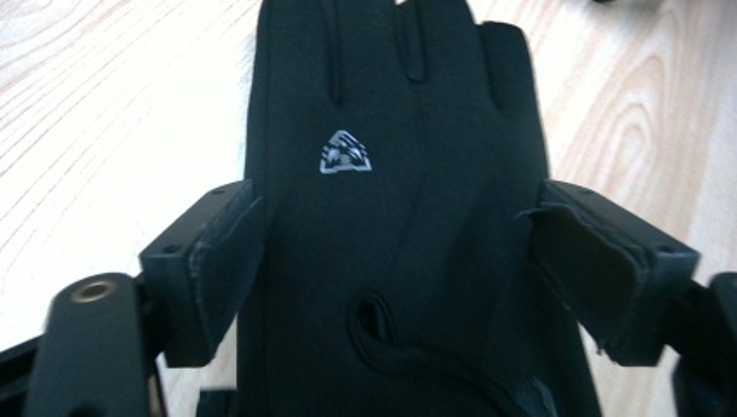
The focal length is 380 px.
What's the depth of pixel 115,315 in this frame in m? Leave out the unit. -> 0.060
Is the separation between pixel 391,383 and the camera under 0.057 metres? Answer yes or no. -> No
Can you tell how far the small silver triangular logo seen at 346,153 is from the camera in m? Leave out the unit. -> 0.132
Would you say pixel 172,325 or the glove seen at 391,216 is farther from the camera? -> glove seen at 391,216
Camera-to-pixel 433,61 range in m? Leave out the unit. -> 0.161
